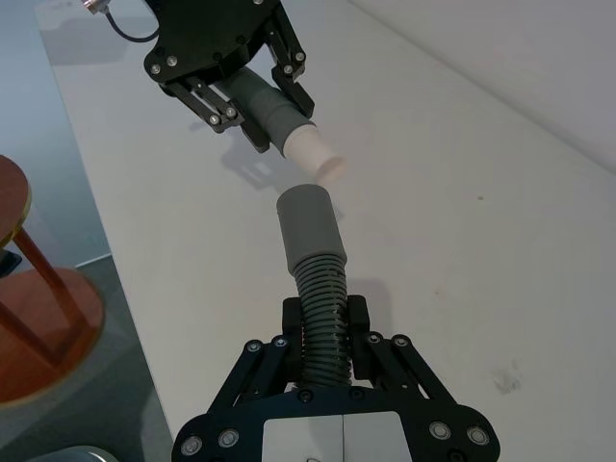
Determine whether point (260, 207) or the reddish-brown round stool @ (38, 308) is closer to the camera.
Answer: Point (260, 207)
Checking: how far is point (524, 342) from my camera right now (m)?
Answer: Approximately 0.287 m
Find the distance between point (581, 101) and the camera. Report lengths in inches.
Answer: Approximately 16.0 in
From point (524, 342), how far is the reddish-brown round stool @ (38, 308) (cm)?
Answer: Approximately 118.2 cm
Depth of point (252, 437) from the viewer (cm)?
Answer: Approximately 10.1 cm
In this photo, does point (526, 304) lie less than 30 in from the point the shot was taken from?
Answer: Yep
